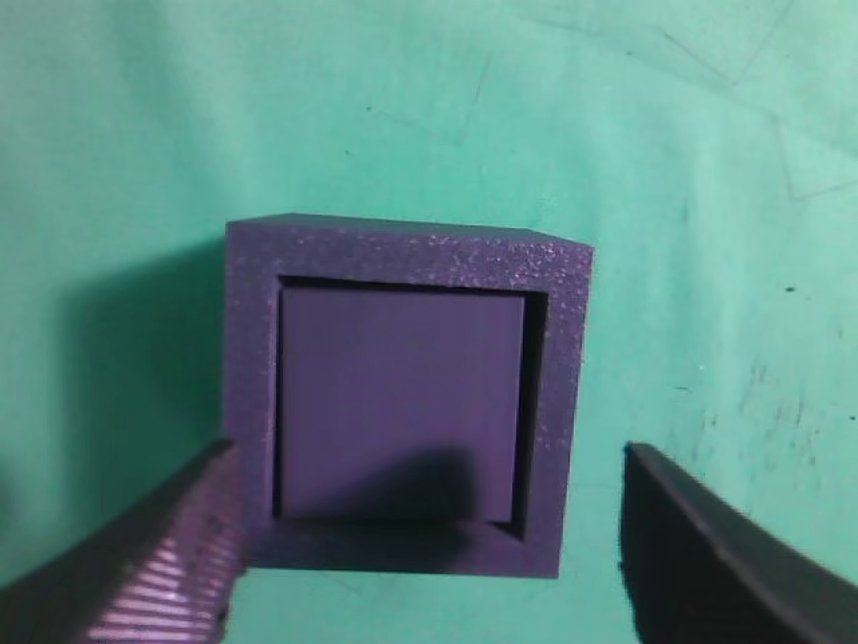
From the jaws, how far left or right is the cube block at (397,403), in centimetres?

Left: 0.6 cm.

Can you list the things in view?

A purple block, a green surface and two gripper fingers

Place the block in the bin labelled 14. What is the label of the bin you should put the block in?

The block should go in the bin labelled 14.

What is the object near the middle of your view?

A dark purple block with a recessed square face

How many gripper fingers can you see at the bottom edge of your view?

Two

